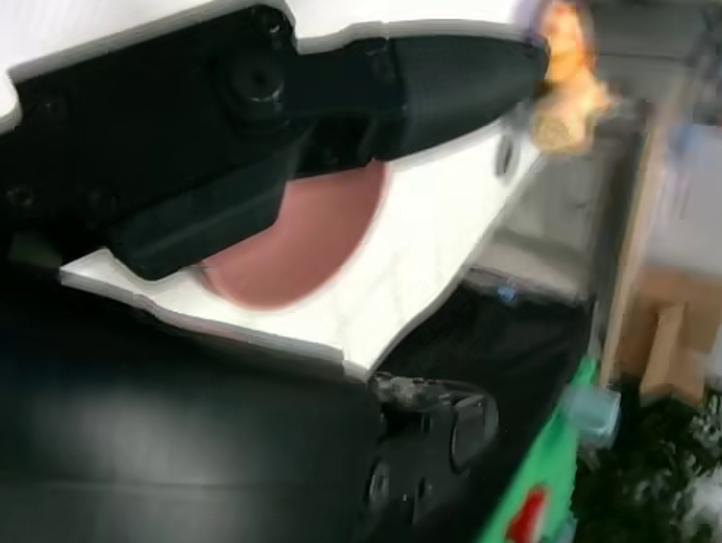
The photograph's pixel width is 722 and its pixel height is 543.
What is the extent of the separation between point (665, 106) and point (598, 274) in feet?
1.862

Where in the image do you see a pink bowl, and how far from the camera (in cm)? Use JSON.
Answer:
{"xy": [304, 245], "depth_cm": 36.7}

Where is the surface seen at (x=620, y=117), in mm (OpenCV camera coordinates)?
(739, -438, 1584)

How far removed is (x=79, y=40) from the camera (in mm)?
257

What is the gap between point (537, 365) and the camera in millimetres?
975

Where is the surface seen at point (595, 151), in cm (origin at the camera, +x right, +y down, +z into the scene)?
(70.1, -35.8, 167.1)

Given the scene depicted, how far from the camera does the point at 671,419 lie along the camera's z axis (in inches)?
127.38

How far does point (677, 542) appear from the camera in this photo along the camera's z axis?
3085mm

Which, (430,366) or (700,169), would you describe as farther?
(700,169)

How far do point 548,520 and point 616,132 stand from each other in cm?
107.5

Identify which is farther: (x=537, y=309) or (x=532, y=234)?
(x=532, y=234)

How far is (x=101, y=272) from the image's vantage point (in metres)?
0.257

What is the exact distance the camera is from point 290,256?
1.186 ft

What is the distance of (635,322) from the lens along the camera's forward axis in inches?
73.70

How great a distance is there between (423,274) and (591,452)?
3.198 meters

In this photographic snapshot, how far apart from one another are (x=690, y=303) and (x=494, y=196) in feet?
4.644

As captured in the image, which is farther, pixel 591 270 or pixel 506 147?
pixel 591 270

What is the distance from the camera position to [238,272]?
32.8 cm
